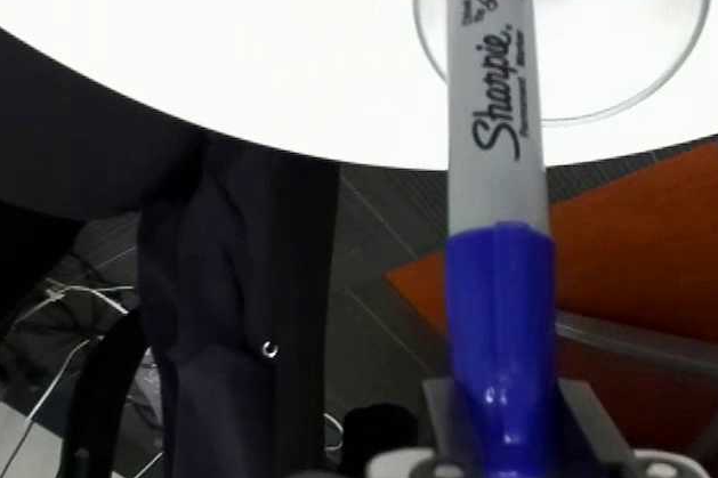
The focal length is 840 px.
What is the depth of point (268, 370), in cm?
64.0
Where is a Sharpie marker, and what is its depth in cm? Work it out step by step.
Position in the image: (499, 244)
Endpoints: (449, 209), (547, 208)
Size in the image = √((547 - 449)² + (209 - 208)²) = 98 px
True size ≈ 2.0 cm
Depth = focal length · true size / size in the image = 840 · 2.0 / 98 = 17.1 cm
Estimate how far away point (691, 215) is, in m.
1.317
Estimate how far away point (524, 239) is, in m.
0.167
